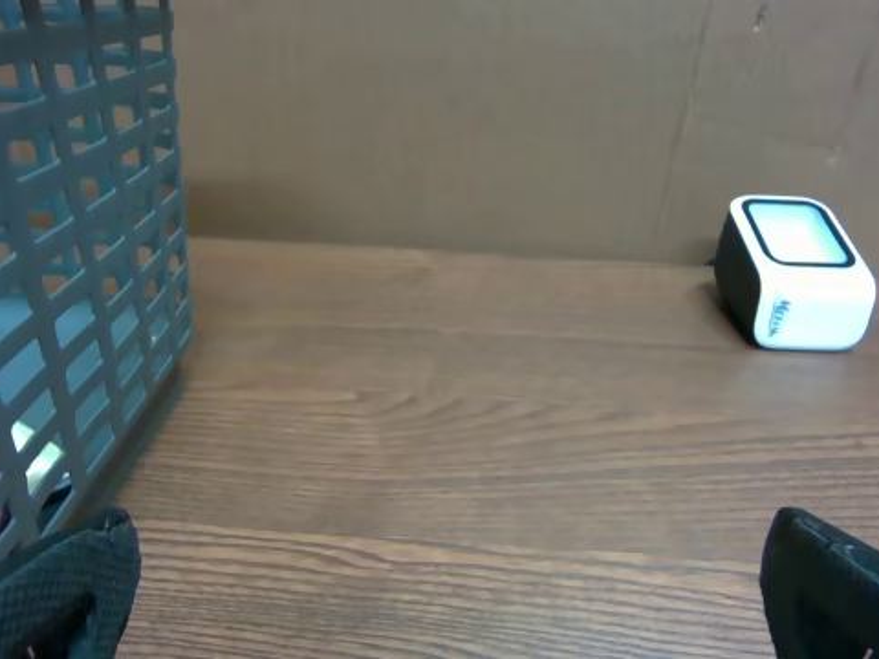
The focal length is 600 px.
**Question:** Are the gripper fingertips closer than 0.085m to the basket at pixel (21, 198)? Reply YES or NO.
**Answer:** NO

